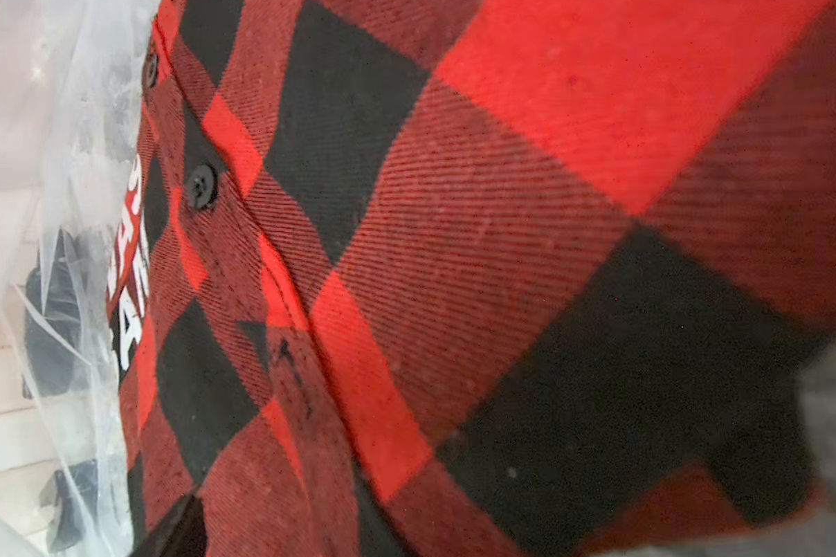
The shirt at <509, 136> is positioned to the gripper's right.
